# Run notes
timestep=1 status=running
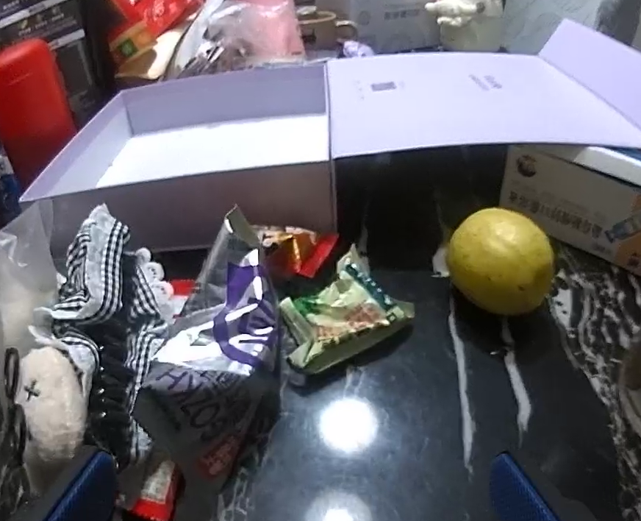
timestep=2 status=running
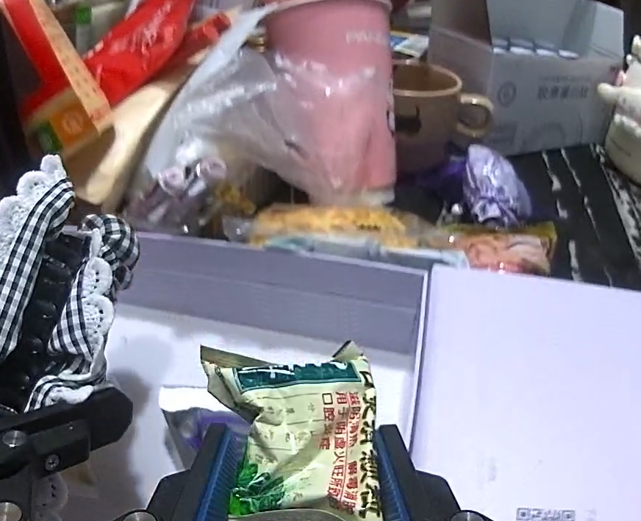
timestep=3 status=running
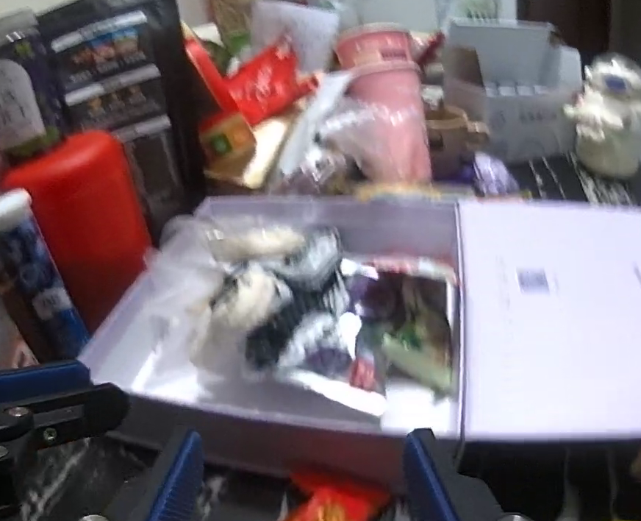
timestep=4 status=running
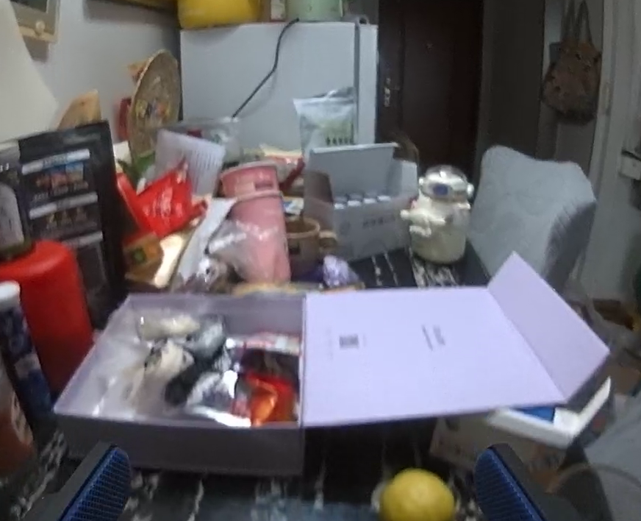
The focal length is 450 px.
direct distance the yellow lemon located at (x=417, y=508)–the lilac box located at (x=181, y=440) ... 8 in
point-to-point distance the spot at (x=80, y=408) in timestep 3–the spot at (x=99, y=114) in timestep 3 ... 12 in
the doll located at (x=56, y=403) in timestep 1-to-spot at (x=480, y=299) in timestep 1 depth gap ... 3 in
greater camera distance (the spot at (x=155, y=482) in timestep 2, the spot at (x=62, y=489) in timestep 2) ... The spot at (x=155, y=482) in timestep 2
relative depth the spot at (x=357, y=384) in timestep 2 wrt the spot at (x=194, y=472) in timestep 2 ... 1 in
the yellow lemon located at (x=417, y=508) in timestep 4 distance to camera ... 11 in
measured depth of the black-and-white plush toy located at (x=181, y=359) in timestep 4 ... 15 in
